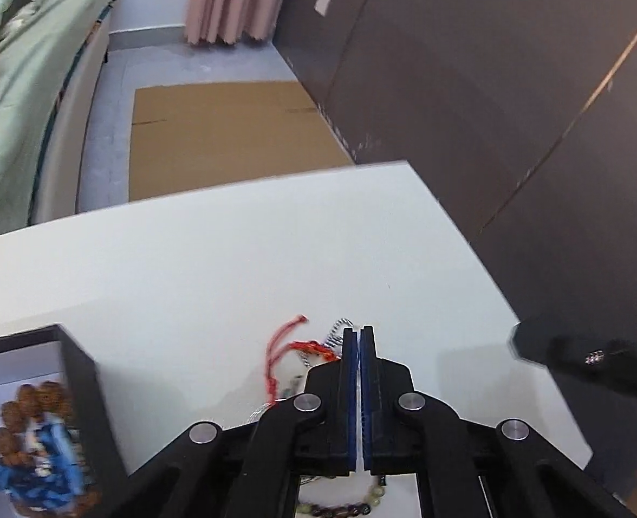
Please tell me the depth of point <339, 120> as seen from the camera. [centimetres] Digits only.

107.7

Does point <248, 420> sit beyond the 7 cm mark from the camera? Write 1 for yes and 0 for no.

1

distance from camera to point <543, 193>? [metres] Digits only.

0.515

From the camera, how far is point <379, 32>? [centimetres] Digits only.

79.9

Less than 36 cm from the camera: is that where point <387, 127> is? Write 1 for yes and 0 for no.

0

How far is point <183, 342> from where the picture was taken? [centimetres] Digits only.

19.1

